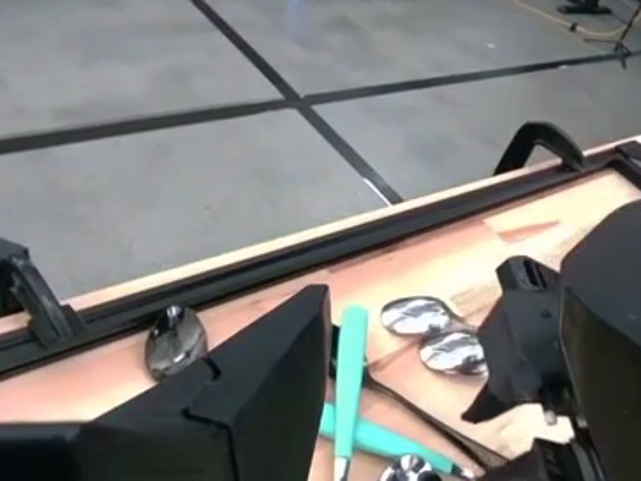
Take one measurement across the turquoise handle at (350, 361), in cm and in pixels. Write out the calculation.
Physical size ≈ 10.3 cm
Edge pixels: (342, 456), (355, 307)
Size in the image = sqrt((355 - 342)^2 + (456 - 307)^2) = 150 px
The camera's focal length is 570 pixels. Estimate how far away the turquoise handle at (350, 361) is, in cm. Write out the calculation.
Distance = focal length * physical size / size in the image = 570 * 10.3 / 150 = 39.1 cm
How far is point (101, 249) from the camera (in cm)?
143.8
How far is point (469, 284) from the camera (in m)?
0.527
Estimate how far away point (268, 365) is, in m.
0.072
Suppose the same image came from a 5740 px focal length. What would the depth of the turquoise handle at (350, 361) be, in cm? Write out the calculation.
Distance = focal length * physical size / size in the image = 5740 * 10.3 / 150 = 394.1 cm
